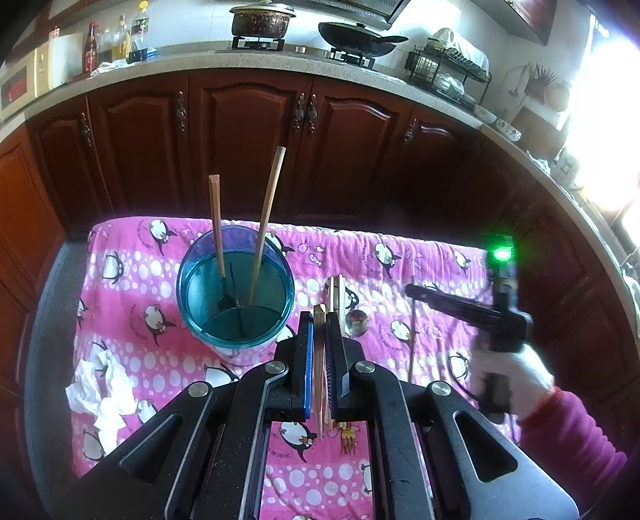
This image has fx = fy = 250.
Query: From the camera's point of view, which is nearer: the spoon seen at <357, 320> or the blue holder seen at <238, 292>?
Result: The blue holder
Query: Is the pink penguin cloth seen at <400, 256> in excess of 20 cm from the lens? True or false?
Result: True
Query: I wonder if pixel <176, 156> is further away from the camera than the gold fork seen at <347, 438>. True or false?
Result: True
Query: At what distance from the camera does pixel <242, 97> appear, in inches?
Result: 24.9 in
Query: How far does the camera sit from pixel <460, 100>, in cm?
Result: 102.7 cm
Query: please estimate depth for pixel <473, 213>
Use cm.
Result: 95.5 cm
